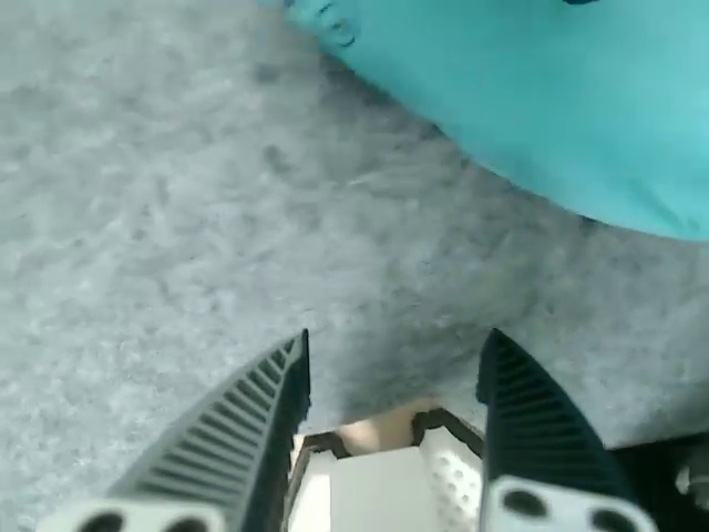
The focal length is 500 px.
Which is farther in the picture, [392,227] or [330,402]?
[330,402]

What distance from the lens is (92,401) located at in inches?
8.62

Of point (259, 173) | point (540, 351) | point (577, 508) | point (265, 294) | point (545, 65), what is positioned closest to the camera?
point (577, 508)

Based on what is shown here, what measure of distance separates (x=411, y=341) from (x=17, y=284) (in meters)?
0.157

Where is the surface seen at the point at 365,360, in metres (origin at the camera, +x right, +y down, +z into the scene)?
(0.005, 0.039, 0.212)

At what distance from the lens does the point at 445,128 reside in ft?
0.564

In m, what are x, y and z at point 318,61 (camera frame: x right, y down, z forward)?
(-0.011, -0.067, 0.162)

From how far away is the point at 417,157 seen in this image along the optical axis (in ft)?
0.583

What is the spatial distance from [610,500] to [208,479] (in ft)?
0.204

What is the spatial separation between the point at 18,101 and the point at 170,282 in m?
0.077

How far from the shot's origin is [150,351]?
20.8cm

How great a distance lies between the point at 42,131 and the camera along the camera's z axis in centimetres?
16.8

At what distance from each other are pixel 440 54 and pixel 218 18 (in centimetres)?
7.0

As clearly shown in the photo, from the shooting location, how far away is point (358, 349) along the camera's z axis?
21.0 cm

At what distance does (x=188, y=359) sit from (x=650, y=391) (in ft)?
0.686

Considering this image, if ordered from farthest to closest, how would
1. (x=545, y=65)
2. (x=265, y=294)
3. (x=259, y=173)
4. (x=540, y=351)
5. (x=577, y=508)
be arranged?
(x=540, y=351), (x=265, y=294), (x=259, y=173), (x=545, y=65), (x=577, y=508)

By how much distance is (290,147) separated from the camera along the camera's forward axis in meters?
0.174

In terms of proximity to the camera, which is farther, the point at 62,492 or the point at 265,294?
the point at 62,492

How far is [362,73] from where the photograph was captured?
164mm

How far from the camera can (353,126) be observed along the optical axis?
0.564ft

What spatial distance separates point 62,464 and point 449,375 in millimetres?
185

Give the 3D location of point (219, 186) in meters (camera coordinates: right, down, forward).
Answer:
(-0.047, -0.029, 0.178)

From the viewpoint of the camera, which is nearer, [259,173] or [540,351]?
[259,173]
